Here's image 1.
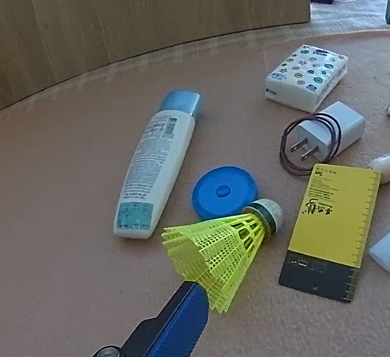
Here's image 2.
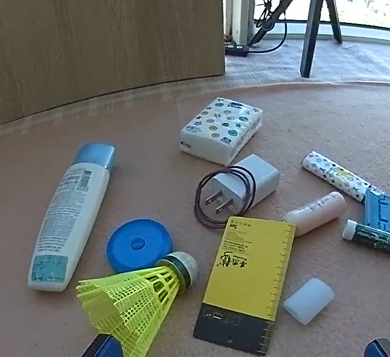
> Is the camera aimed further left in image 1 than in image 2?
yes
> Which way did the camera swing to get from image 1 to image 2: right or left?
right
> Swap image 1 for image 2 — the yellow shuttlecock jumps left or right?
left
